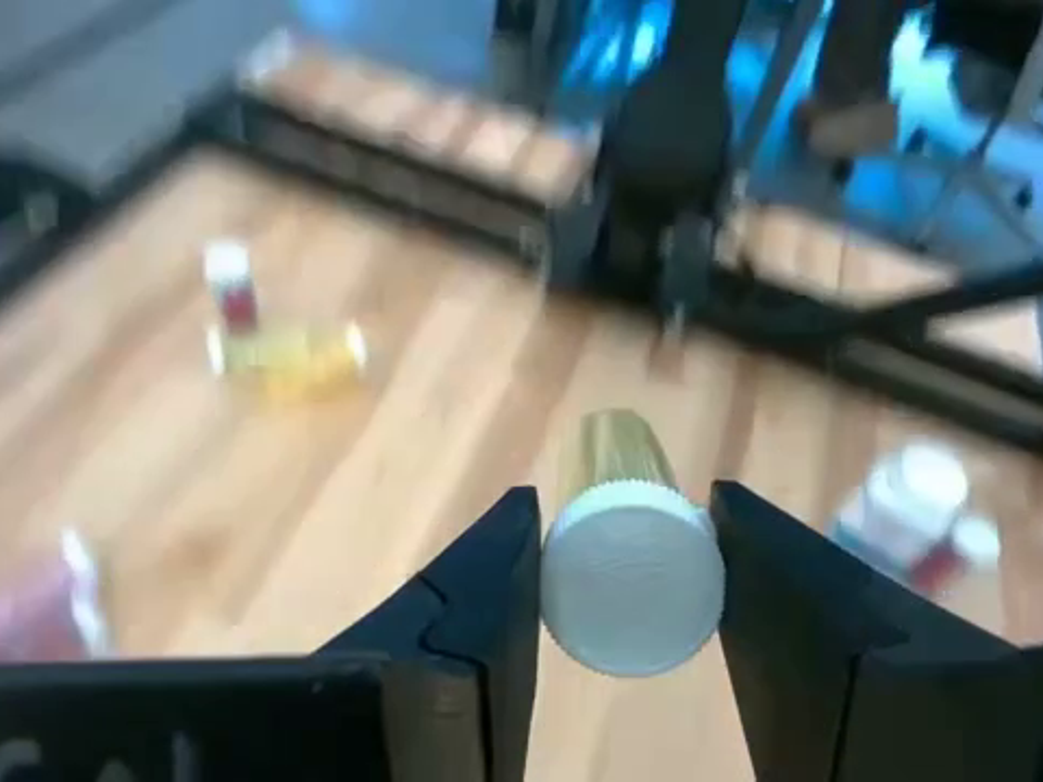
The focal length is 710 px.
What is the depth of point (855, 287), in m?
0.61
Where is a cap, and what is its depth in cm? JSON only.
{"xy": [629, 555], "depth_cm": 9.5}
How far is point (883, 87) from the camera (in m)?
2.16
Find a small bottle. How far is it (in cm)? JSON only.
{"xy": [900, 511], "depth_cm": 39.8}
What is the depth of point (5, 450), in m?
0.40
